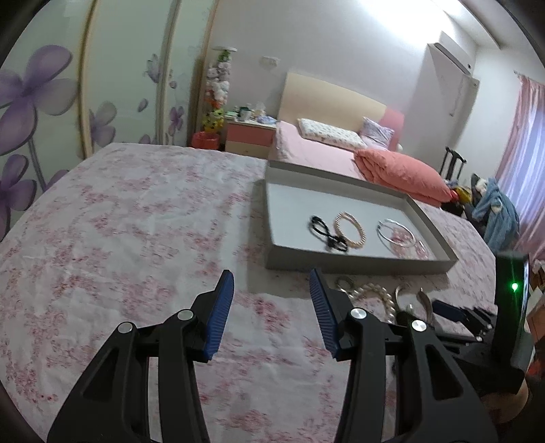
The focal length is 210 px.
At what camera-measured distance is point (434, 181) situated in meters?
1.150

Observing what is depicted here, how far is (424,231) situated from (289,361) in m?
0.363

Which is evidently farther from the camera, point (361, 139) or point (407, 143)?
point (407, 143)

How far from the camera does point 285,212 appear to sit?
299 millimetres

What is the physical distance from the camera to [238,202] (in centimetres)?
29.4

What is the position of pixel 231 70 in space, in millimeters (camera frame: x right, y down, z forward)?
(-418, -1550, 1723)

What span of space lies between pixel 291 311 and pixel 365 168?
4.862 feet

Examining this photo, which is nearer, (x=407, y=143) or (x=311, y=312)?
(x=311, y=312)

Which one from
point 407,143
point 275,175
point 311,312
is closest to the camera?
point 311,312

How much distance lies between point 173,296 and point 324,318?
137 millimetres

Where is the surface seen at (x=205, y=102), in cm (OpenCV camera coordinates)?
(-67.4, -121.0, 181.8)

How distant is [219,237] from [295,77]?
2144 millimetres

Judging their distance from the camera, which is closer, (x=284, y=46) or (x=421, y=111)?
(x=284, y=46)

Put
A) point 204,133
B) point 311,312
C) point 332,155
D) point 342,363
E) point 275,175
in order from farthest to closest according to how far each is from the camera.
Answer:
point 204,133
point 332,155
point 275,175
point 311,312
point 342,363

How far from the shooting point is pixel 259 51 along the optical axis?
5.300 ft

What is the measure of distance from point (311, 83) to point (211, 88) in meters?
1.003

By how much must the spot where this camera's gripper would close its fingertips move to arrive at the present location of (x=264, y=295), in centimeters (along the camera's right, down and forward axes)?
(-0.7, 3.4, 5.7)

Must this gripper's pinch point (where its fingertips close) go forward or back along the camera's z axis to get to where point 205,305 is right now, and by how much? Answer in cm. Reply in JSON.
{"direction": "back", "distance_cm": 4.8}

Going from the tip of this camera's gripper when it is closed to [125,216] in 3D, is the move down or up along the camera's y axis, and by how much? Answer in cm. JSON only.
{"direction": "up", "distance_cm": 4.1}

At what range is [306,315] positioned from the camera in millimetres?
179

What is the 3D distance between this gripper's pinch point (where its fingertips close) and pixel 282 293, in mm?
73

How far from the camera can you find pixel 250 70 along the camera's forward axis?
1.737 meters

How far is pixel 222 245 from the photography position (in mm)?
225

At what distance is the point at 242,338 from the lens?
0.150 m

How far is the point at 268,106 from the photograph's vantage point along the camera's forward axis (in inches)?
78.45

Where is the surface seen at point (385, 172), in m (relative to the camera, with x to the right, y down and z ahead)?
(0.703, -0.303, 1.147)

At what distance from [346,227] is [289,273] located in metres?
0.135
